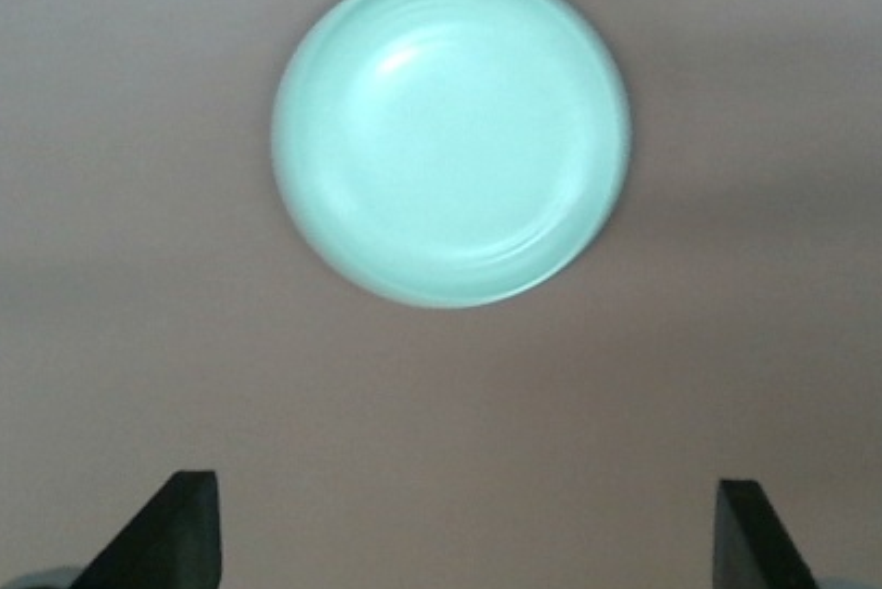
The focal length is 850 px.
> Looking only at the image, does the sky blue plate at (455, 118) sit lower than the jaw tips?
No.
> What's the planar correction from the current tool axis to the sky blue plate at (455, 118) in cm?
Shift it 3.0 cm to the left and 8.2 cm up.
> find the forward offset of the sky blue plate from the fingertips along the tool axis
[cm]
Around 35.0 cm to go.
